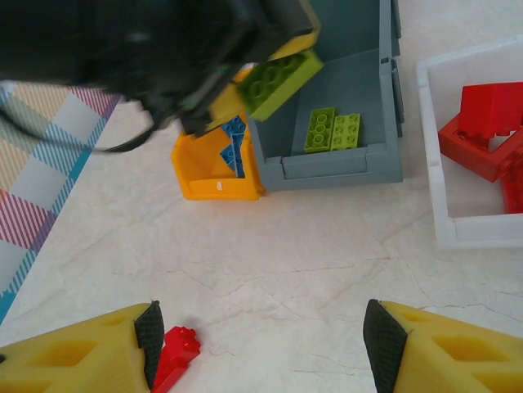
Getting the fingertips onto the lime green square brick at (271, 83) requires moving one centimetre to the right, four centimetres up and nineteen centimetres forward.
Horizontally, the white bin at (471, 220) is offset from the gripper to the right.
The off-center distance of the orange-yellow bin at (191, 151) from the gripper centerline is ten centimetres to the left.
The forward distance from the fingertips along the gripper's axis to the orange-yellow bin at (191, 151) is thirty-seven centimetres.
